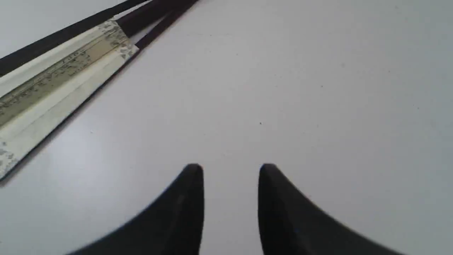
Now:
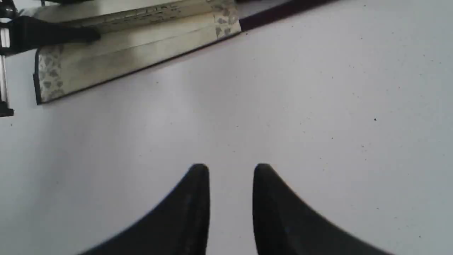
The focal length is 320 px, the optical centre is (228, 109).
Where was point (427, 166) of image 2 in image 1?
[300, 147]
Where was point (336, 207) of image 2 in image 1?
[247, 191]
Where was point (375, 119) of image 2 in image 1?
[260, 123]
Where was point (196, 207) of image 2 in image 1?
on the gripper
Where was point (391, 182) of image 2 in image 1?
[280, 163]
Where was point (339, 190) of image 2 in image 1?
[246, 178]
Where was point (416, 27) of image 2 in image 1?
[272, 62]
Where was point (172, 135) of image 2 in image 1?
[108, 169]
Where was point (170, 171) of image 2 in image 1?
[108, 200]
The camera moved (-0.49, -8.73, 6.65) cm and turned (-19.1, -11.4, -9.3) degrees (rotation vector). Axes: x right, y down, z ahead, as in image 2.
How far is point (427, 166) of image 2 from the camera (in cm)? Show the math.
Match in image 1: (300, 147)
Lens distortion: small
Without the rotation = (300, 147) rotated by (19.1, 11.4, 9.3) degrees = (374, 56)
Parallax in y = 56 - 166 = -110 px
Pixels from centre = 56 - 109 = -53 px
Depth = (focal length * move down - pixels from centre * move ahead) / parallax = (320 * (-8.73) - (-53) * 6.65) / (-110) = (-2793.6 - (-352.45)) / (-110) = -2441.15 / (-110) = 22.2 cm
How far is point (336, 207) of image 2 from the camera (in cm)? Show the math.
Match in image 1: (247, 191)
Lens distortion: small
Without the rotation = (247, 191) rotated by (19.1, 11.4, 9.3) degrees = (306, 91)
Parallax in y = 91 - 207 = -116 px
Pixels from centre = 91 - 109 = -18 px
Depth = (focal length * move down - pixels from centre * move ahead) / parallax = (320 * (-8.73) - (-18) * 6.65) / (-116) = (-2793.6 - (-119.7)) / (-116) = -2673.9 / (-116) = 23.1 cm
